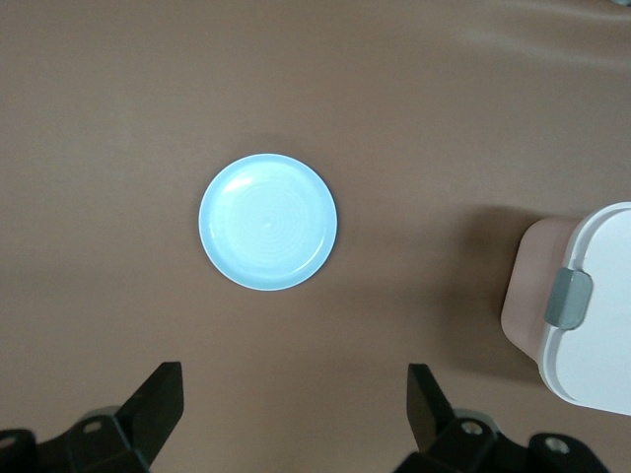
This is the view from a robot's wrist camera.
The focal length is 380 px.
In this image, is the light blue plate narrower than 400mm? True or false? True
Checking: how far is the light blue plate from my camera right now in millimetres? The light blue plate sits about 531mm away.
